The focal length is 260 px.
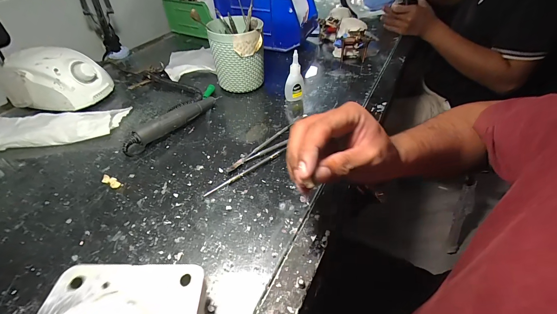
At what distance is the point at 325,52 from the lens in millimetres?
626

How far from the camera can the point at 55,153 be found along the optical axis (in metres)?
0.386

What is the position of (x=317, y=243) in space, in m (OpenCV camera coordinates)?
(0.041, 0.091, 0.278)

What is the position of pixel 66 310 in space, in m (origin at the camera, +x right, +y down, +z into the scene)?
(-0.150, 0.109, 0.187)

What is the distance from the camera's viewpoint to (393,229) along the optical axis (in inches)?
44.25

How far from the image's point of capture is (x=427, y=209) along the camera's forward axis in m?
1.104

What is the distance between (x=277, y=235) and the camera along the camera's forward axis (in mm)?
285

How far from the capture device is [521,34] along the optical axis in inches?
24.39

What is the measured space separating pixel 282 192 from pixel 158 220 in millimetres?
147

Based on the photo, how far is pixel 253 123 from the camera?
0.426 metres

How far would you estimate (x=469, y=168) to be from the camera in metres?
0.364

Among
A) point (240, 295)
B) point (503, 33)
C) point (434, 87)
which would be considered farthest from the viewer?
point (434, 87)

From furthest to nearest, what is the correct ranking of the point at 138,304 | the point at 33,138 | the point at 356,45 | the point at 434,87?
the point at 434,87 → the point at 356,45 → the point at 33,138 → the point at 138,304

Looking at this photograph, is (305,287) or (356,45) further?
(356,45)

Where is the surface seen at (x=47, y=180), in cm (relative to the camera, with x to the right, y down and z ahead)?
(-30.3, 3.1, 34.6)

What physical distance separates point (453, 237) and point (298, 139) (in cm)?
105.0

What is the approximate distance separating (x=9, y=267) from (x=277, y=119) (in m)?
0.363

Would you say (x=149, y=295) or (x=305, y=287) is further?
(x=305, y=287)

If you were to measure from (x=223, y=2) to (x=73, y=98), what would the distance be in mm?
371

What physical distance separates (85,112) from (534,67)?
0.938 meters

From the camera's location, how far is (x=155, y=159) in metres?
0.374

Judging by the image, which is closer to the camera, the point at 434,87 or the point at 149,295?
the point at 149,295

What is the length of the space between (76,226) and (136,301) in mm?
163
